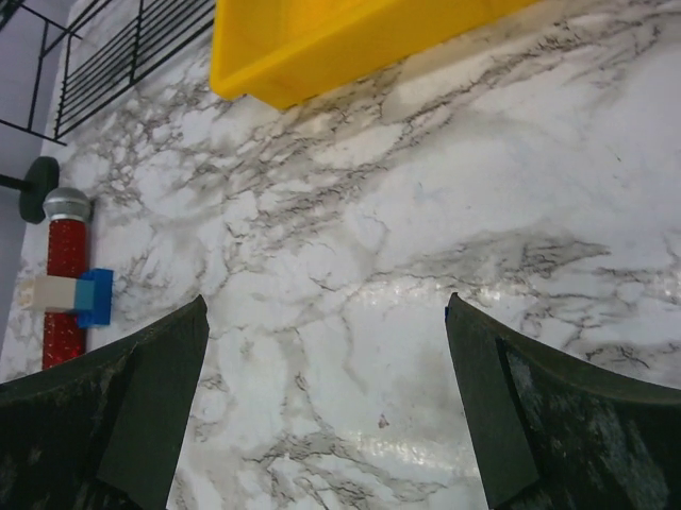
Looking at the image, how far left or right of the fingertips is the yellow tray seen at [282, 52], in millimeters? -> Just about 32 mm to the left.
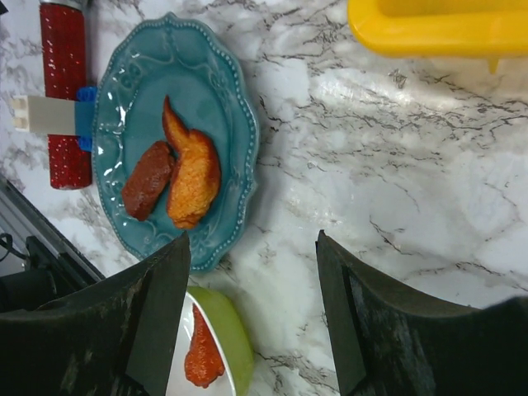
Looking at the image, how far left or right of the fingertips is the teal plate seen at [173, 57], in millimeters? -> Just about 65 mm to the left.
